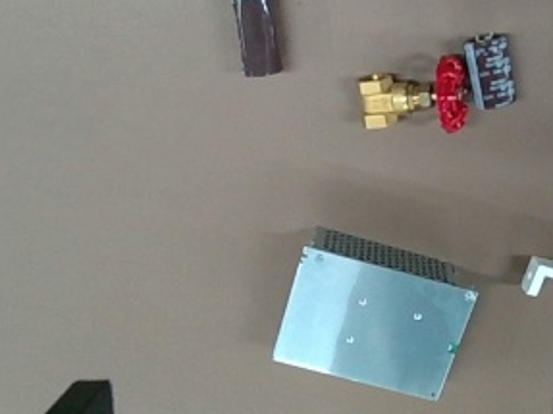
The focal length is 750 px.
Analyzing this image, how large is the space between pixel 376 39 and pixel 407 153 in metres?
0.087

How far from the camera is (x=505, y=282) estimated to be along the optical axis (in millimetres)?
567

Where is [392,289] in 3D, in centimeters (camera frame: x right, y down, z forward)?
(8.4, 5.9, 53.8)

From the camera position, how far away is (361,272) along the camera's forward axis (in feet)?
1.760

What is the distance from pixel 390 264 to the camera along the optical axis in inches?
21.24

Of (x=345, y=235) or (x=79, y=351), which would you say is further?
(x=79, y=351)

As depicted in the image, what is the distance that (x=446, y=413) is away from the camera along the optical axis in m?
0.617

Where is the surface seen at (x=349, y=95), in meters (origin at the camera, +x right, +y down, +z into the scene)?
(0.053, -0.080, 0.528)

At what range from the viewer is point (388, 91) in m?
0.503

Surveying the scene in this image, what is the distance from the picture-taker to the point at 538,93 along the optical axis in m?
0.508

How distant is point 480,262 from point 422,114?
0.127 metres

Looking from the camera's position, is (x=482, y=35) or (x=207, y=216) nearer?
(x=482, y=35)

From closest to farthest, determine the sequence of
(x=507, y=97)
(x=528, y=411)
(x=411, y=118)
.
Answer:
(x=507, y=97)
(x=411, y=118)
(x=528, y=411)

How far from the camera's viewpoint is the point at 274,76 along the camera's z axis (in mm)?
531

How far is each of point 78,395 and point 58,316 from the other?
0.494 metres

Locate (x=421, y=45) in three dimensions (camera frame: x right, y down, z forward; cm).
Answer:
(10.1, -11.3, 50.8)

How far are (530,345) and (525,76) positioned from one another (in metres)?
0.220

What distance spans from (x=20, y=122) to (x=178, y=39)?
0.135 metres

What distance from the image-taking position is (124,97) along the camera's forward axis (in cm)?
55.1

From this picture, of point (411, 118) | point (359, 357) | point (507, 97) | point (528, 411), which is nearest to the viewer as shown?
point (507, 97)

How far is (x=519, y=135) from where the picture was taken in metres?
0.522

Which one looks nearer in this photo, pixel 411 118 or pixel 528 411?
pixel 411 118

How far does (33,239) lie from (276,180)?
19.5cm
